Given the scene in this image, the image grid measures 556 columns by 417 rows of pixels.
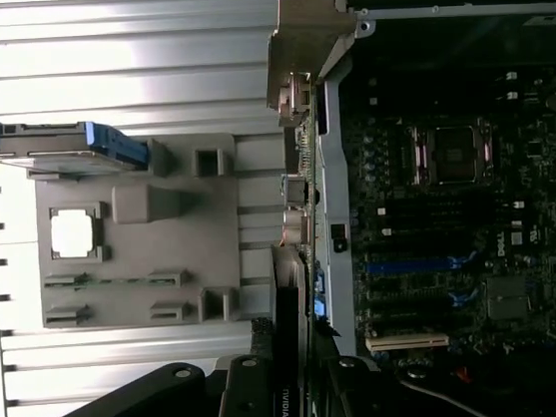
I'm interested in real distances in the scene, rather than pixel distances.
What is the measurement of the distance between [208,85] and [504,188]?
1.128ft

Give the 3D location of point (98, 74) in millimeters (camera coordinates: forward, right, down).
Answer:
(432, -199, -149)

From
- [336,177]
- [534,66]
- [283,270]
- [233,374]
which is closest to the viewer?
[233,374]

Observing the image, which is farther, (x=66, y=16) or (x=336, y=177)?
(x=66, y=16)

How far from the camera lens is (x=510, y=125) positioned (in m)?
0.427

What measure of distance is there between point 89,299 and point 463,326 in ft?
1.352

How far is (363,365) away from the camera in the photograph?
106mm

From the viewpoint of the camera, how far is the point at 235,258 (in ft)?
1.420

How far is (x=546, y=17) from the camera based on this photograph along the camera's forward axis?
308mm

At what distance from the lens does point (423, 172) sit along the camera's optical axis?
420 mm

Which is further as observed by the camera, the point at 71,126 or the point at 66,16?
the point at 66,16

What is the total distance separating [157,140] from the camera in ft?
1.406

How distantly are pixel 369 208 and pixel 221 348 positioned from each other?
8.87 inches

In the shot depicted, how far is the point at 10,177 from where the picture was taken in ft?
1.410

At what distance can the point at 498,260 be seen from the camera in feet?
1.407

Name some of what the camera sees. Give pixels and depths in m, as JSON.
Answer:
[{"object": "gpu", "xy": [290, 298], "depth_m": 0.140}, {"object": "upright hard drive", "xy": [55, 144], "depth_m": 0.276}, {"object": "grey parts tray", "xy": [205, 238], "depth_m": 0.431}, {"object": "motherboard", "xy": [454, 218], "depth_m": 0.424}, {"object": "processor chip", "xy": [72, 233], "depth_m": 0.409}]

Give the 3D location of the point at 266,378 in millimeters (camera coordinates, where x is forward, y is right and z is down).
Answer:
(97, -3, 42)

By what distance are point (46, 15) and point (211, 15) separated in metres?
0.183
